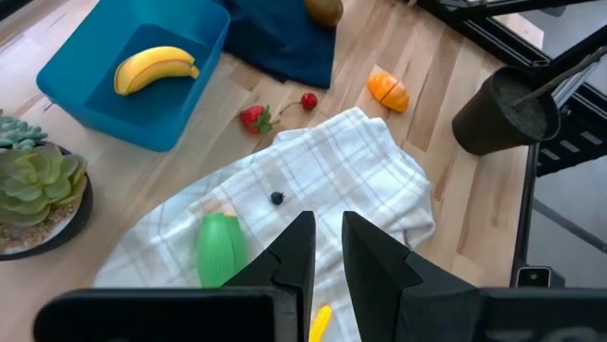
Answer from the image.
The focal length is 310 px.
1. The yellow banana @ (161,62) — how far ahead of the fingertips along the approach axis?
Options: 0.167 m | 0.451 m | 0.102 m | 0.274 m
0.274 m
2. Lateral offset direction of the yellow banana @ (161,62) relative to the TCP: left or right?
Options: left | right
left
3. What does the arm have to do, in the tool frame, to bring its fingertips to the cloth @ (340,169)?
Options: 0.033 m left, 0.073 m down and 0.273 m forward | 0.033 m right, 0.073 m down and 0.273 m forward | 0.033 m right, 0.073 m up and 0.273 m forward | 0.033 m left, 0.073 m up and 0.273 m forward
0.033 m right, 0.073 m down and 0.273 m forward
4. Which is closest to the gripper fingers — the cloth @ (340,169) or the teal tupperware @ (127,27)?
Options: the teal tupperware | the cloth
the cloth
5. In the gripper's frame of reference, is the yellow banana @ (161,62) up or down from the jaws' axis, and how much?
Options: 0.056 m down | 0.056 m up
0.056 m up
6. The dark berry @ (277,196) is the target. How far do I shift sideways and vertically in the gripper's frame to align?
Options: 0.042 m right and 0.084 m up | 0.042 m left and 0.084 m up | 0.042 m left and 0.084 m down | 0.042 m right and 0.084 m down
0.042 m left and 0.084 m down
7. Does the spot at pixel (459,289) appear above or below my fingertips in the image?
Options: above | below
below
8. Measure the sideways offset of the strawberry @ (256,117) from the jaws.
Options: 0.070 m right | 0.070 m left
0.070 m left
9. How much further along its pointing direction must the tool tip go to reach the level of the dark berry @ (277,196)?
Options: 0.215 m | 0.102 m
0.215 m
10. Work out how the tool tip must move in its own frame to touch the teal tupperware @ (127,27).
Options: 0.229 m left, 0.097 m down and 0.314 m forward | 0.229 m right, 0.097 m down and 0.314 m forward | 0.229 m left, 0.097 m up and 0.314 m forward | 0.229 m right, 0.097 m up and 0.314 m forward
0.229 m left, 0.097 m up and 0.314 m forward
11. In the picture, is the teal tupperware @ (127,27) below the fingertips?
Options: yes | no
no
